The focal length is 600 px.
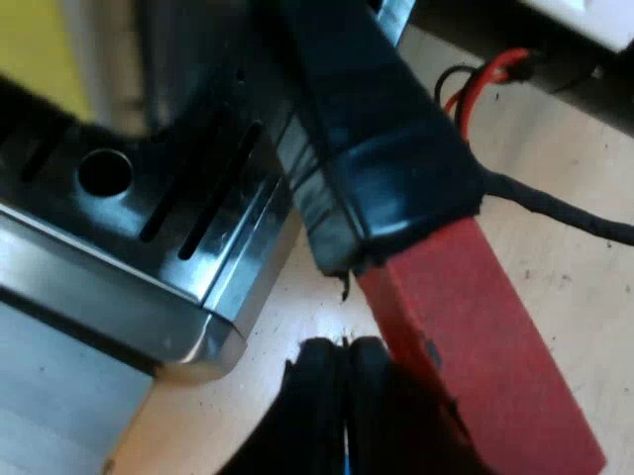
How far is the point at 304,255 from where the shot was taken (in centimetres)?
29.5

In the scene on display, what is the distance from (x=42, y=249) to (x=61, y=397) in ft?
0.171

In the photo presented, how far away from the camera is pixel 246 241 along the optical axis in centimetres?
23.4

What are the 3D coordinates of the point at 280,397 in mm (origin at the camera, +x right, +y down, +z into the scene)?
(-7, 22, 92)

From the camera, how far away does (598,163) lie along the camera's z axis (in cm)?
35.5

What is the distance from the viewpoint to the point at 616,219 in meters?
0.348

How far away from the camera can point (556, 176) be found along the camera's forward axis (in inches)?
13.57

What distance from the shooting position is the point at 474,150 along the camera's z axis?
1.103 feet

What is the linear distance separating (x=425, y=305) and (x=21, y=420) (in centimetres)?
16.5

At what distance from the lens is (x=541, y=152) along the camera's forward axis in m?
0.346

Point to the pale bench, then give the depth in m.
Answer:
(565, 287), 0.328 m

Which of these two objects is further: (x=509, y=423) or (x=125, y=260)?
(x=125, y=260)

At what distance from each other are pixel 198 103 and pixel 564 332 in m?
0.220

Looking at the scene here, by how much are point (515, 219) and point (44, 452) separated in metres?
0.251

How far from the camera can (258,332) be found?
0.919 feet

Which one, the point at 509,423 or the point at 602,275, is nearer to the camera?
the point at 509,423

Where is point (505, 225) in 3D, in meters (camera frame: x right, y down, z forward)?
(0.098, -0.015, 0.328)

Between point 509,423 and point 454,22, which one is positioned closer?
point 509,423
